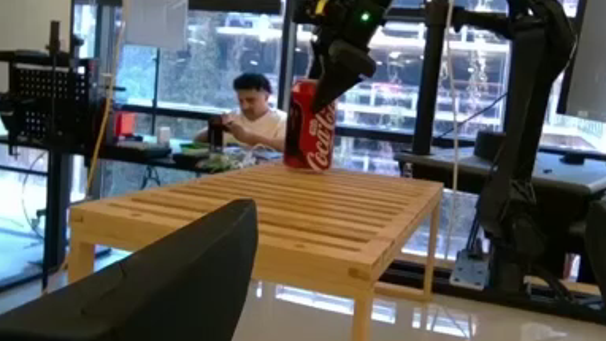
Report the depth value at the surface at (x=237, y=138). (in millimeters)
2688 mm
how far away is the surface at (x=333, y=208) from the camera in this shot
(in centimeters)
49.6 cm
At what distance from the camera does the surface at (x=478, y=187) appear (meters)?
1.107 m
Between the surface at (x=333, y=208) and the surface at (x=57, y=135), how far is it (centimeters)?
219.7 cm
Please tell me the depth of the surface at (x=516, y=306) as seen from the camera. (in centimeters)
70.7 cm
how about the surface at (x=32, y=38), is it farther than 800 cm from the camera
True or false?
False
